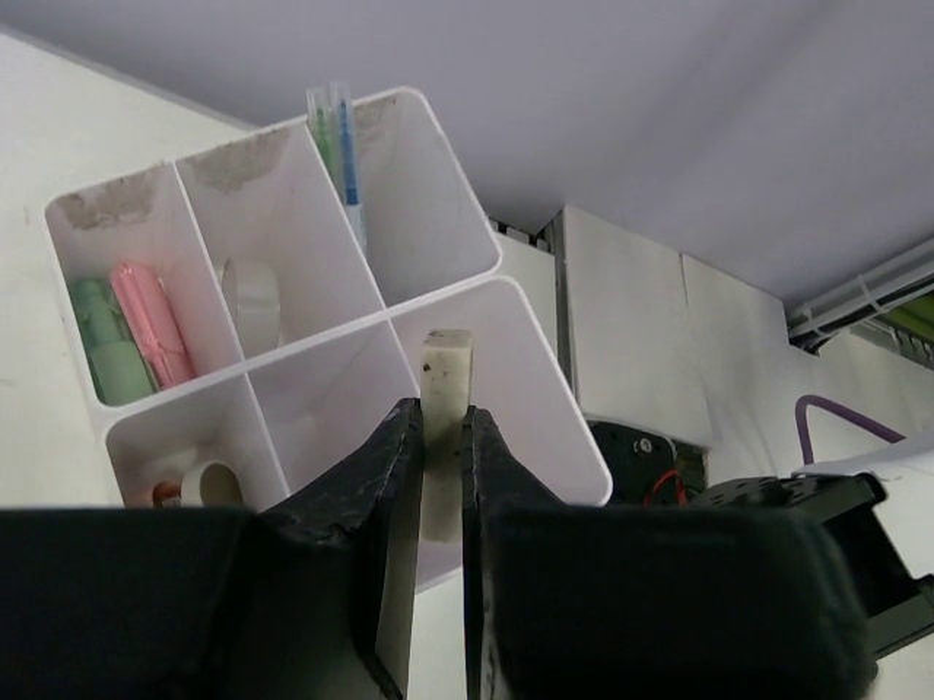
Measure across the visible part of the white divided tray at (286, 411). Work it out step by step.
Real size ≈ 15.8 cm
Opposite edges: (95, 427), (517, 288)
Apparent size = sqrt((517 - 95)^2 + (427 - 288)^2) = 444 px
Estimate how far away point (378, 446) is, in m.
0.111
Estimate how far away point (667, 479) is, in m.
0.401
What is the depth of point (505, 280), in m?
0.225
